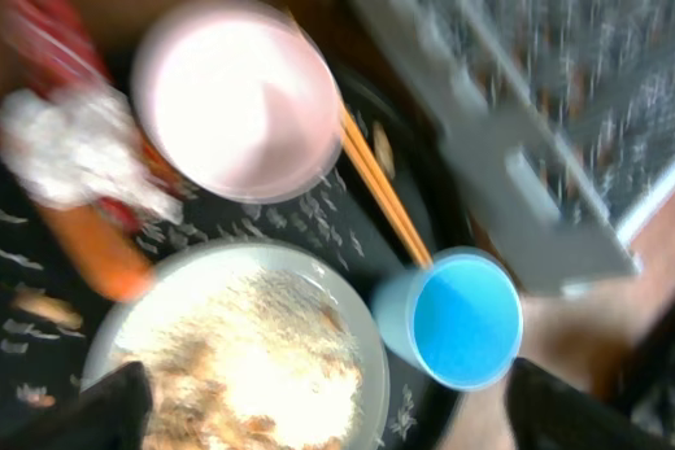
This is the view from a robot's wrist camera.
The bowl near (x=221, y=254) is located 191 mm from the end effector's fingertips.
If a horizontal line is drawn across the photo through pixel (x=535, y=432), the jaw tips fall above it.
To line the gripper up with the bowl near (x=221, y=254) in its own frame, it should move 70 mm left and 59 mm down.
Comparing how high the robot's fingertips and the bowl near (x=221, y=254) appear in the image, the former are lower.
